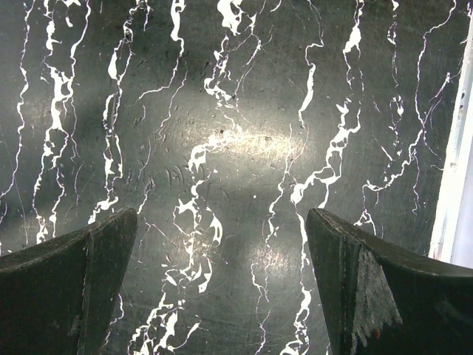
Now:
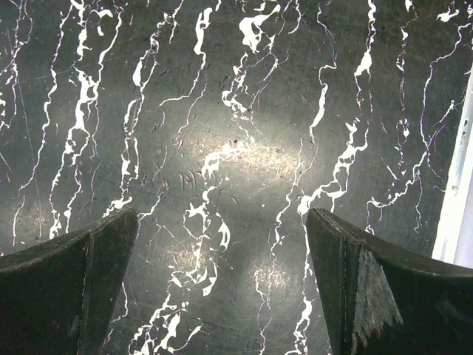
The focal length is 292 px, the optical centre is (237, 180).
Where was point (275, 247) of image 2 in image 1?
[269, 238]
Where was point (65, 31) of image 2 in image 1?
[31, 24]
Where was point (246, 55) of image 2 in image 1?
[227, 38]
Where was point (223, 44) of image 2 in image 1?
[201, 27]
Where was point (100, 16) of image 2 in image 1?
[68, 5]
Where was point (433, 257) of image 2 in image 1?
[432, 239]
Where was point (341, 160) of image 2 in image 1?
[333, 144]
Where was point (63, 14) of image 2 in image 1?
[27, 5]
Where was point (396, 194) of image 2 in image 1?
[392, 176]
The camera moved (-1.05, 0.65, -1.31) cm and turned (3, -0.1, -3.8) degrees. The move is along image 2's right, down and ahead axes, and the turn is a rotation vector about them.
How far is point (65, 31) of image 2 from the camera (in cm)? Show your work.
In image 1: (31, 24)
Lens distortion: small
Without the rotation = (31, 24) rotated by (-3, 0.1, 3.8) degrees = (47, 31)
Shift in x = 47 − 65 = -18 px
Pixels from centre = 47 − 237 = -190 px
Depth = (focal length × move right − pixels from centre × move ahead) ÷ shift = (292 × (-1.05) − (-190) × (-1.31)) ÷ (-18) = (-306.6 − 248.9) ÷ (-18) = -555.5 ÷ (-18) = 30.9 cm
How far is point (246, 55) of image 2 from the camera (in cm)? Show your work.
In image 1: (227, 38)
Lens distortion: small
Without the rotation = (227, 38) rotated by (-3, 0.1, 3.8) degrees = (236, 56)
Shift in x = 236 − 246 = -10 px
Pixels from centre = 236 − 237 = -1 px
Depth = (focal length × move right − pixels from centre × move ahead) ÷ shift = (292 × (-1.05) − (-1) × (-1.31)) ÷ (-10) = (-306.6 − 1.31) ÷ (-10) = -307.91 ÷ (-10) = 30.8 cm
